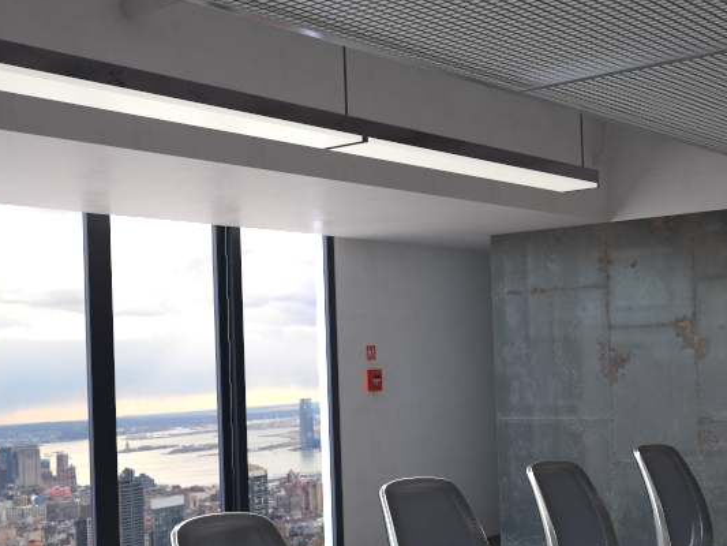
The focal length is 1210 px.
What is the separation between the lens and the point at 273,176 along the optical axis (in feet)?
20.2

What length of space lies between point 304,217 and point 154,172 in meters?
2.12

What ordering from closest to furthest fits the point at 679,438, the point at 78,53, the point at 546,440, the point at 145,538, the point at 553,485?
the point at 553,485 → the point at 78,53 → the point at 145,538 → the point at 679,438 → the point at 546,440

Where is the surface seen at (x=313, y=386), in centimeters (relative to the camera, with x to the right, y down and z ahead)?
(-38, 85, 903)

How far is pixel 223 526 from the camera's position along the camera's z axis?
333 centimetres

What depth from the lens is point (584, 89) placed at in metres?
3.42

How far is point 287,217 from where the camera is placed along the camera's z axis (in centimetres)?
786

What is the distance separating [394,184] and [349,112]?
1.71ft

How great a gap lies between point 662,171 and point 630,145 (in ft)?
1.02

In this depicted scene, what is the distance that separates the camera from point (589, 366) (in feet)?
29.2

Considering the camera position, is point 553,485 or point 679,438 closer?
point 553,485

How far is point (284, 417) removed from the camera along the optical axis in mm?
8747

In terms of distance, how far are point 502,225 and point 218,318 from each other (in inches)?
85.3

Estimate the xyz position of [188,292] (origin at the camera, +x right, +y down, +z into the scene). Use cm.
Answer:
(-119, 13, 816)

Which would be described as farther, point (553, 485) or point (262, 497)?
point (262, 497)

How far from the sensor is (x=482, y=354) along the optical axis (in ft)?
35.7

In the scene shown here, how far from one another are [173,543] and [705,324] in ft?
19.6

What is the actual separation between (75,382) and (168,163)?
88.5 inches

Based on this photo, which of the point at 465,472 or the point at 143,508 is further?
the point at 465,472

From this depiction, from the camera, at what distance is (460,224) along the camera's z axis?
28.4 feet

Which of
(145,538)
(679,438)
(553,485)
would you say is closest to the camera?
(553,485)

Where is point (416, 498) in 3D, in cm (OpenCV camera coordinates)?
(18, 78, 417)

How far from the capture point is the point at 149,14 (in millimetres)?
5388
